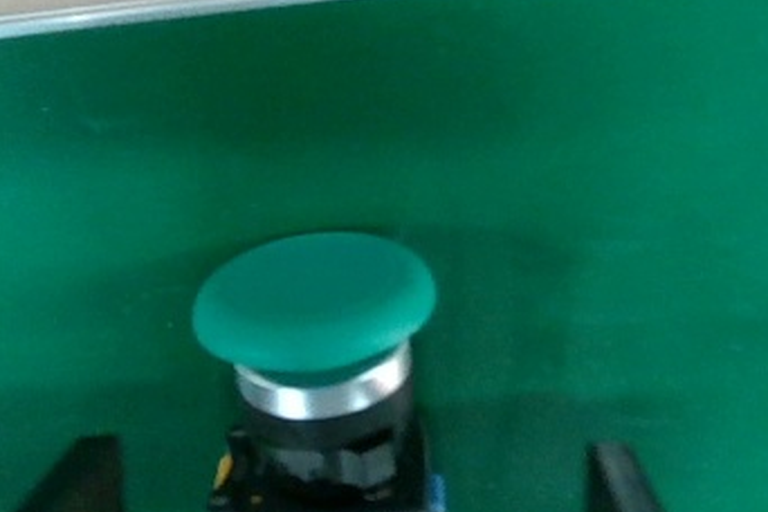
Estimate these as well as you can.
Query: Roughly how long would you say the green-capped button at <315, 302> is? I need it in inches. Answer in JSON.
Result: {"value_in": 1.6}
